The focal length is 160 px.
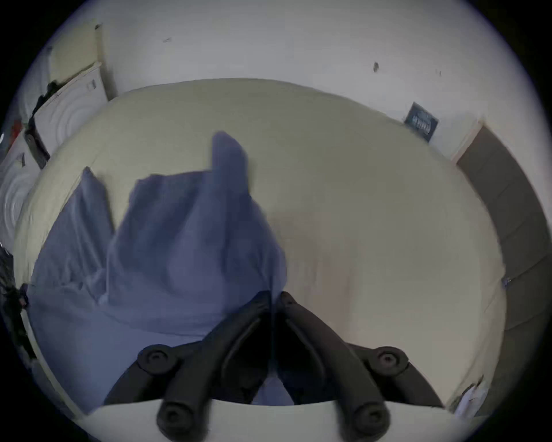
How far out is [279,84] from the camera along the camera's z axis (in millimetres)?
457

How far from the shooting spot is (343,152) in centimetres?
24.0

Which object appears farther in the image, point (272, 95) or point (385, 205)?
point (272, 95)

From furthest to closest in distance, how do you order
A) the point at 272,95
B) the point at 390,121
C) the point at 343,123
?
the point at 390,121 → the point at 272,95 → the point at 343,123

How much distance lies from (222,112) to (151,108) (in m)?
0.24

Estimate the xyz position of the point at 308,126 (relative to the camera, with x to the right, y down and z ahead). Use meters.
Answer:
(0.060, -0.177, 0.269)

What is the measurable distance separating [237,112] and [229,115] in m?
0.02

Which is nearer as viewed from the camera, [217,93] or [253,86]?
[217,93]

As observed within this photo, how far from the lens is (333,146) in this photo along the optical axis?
0.803 feet

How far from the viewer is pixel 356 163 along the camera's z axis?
0.763ft

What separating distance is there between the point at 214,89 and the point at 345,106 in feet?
1.34

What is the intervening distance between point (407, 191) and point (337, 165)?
5.79 inches

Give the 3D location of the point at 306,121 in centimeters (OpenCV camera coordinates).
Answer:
(6.1, -20.0, 28.3)

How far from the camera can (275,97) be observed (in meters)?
0.34

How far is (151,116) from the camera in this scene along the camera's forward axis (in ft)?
0.82

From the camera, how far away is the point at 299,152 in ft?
0.71

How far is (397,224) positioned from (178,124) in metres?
0.39

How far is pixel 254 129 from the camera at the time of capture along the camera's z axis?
23.6 cm

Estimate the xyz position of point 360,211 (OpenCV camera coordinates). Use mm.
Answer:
(104, -13, 183)

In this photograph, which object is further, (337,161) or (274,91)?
(274,91)

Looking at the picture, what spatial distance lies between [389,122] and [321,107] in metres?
0.36

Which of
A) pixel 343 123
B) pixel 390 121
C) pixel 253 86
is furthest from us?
pixel 390 121

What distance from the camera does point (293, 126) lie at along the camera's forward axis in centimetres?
25.9
